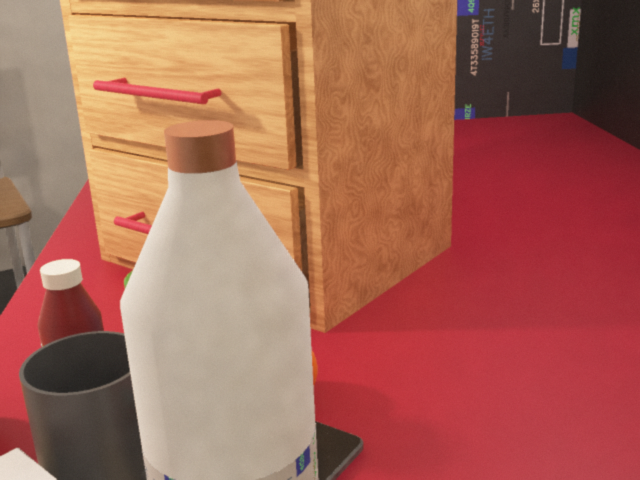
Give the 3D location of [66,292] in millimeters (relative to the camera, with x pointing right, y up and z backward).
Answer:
(-198, -41, -601)

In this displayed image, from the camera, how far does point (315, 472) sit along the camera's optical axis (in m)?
0.392

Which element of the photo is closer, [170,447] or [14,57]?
[170,447]

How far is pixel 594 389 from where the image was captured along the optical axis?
683 millimetres

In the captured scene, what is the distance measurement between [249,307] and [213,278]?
0.020 meters

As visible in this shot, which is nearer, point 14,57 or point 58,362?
point 58,362

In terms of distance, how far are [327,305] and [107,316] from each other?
0.828ft

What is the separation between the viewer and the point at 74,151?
2.841 metres

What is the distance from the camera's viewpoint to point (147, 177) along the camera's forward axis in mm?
875

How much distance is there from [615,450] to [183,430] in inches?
15.79

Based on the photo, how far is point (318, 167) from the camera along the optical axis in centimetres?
73.3

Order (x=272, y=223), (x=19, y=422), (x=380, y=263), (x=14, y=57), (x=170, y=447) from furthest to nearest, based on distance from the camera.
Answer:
(x=14, y=57) → (x=380, y=263) → (x=272, y=223) → (x=19, y=422) → (x=170, y=447)

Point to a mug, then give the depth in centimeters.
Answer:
(86, 418), 51.5 centimeters

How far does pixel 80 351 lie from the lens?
1.925ft

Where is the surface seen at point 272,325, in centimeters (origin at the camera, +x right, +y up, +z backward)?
(-2.1, -3.7, -33.3)

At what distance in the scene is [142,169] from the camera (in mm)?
876

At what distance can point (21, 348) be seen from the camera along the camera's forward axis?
2.609ft

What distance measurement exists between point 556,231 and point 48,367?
0.702 m
